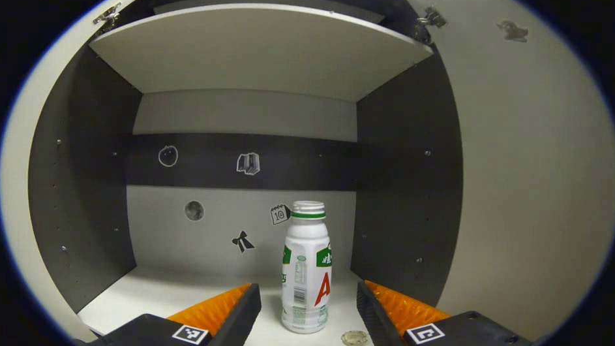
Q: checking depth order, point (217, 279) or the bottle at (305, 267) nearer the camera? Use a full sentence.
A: Looking at point (217, 279) and the bottle at (305, 267), the camera sits closer to the bottle at (305, 267).
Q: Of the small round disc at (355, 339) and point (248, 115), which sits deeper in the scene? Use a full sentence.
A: Comparing how far the small round disc at (355, 339) and point (248, 115) are from the camera, the farther is point (248, 115).
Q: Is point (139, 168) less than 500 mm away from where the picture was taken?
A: Yes
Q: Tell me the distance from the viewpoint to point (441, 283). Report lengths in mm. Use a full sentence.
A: In this image, the depth of point (441, 283) is roughly 182 mm.
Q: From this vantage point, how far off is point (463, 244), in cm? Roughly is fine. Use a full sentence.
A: The depth of point (463, 244) is 16 cm.
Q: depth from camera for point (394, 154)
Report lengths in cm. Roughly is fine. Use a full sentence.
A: In camera coordinates, point (394, 154) has a depth of 32 cm.
